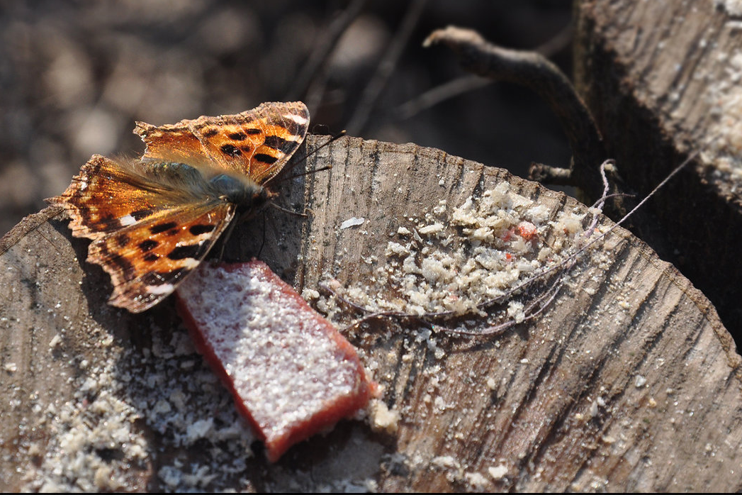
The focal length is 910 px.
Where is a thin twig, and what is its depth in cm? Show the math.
Location: (539, 300)
Edge pixels: (349, 327), (699, 150)
Span in the image = √((699 - 349)² + (327 - 150)²) = 392 px
True span ≈ 6.8 cm
Distance from the camera = focal length · true span / span in the image = 910 · 6.8 / 392 = 15.8 cm
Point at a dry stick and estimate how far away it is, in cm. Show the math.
Location: (541, 86)
Edge pixels: (449, 26), (619, 191)
Span in the image = √((619 - 449)² + (191 - 26)²) = 237 px
True span ≈ 5.4 cm
Distance from the camera = focal length · true span / span in the image = 910 · 5.4 / 237 = 20.7 cm
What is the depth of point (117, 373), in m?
0.149
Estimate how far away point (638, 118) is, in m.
0.198
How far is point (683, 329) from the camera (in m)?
0.154
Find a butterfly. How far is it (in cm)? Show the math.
Location: (176, 194)
Edge pixels: (87, 258), (304, 105)
Span in the image = √((304 - 87)² + (258 - 105)²) = 266 px
True span ≈ 5.0 cm
Distance from the camera = focal length · true span / span in the image = 910 · 5.0 / 266 = 17.1 cm
